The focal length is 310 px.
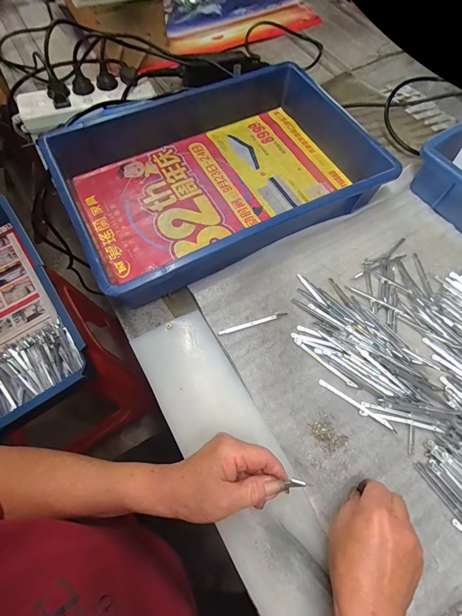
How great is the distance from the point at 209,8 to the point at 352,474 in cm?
94.6

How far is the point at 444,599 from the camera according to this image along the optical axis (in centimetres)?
28.0

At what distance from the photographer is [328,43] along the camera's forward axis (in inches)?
25.31

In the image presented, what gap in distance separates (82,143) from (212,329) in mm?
330

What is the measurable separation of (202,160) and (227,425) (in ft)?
1.327

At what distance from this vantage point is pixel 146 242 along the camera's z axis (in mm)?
431

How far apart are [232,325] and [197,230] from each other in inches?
6.11

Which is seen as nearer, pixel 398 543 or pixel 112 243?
pixel 398 543

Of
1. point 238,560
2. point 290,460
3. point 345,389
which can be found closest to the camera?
point 238,560

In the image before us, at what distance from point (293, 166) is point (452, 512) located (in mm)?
494

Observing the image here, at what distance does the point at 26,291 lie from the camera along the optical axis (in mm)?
571

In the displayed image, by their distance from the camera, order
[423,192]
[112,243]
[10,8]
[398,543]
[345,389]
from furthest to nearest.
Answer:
[10,8], [423,192], [112,243], [345,389], [398,543]

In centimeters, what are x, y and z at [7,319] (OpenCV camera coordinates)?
(-39.6, 2.0, 54.2)

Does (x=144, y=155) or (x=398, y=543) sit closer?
(x=398, y=543)

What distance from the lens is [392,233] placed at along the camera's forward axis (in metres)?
0.458

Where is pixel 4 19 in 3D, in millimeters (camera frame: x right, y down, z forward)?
(-453, -576, 611)

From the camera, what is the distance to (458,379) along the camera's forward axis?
1.210 feet

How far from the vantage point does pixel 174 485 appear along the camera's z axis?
0.842 feet

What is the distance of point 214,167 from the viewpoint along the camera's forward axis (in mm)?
491

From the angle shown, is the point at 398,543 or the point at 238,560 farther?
the point at 238,560

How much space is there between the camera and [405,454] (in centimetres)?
33.6

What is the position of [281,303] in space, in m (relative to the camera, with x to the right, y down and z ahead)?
(0.068, -0.006, 0.409)

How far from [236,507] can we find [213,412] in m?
0.101
